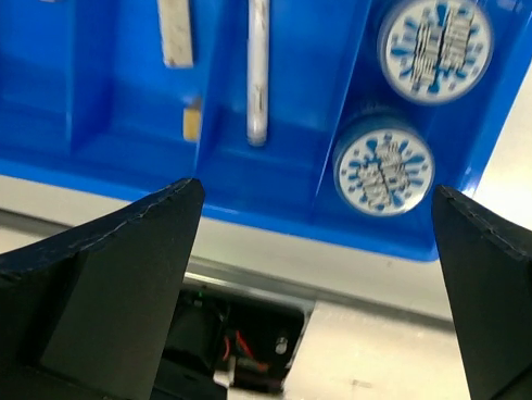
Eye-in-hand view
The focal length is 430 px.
Q: In which lateral direction, left or right, does the blue tray at column 84, row 101 sit relative to the gripper?
A. left B. right
A: A
Q: Would the blue tray at column 84, row 101 remain out ahead of the end effector after it moves 8 in forward?
A. Yes B. No
A: B
